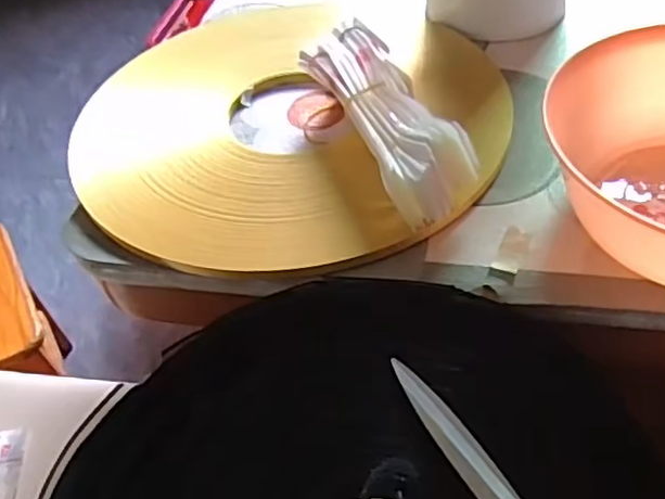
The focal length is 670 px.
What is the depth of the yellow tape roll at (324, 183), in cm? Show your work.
Endpoints: (66, 153), (512, 128)
Actual size ~ 39.7 cm
Apparent size = sqrt((512 - 66)**2 + (153 - 128)**2) = 447 px
Distance = focal length * actual size / apparent size = 670 * 39.7 / 447 = 59.5 cm
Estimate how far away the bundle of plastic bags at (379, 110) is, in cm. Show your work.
Endpoints: (335, 27), (456, 210)
Actual size ~ 17.6 cm
Apparent size = sqrt((456 - 335)**2 + (210 - 27)**2) = 219 px
Distance = focal length * actual size / apparent size = 670 * 17.6 / 219 = 53.8 cm
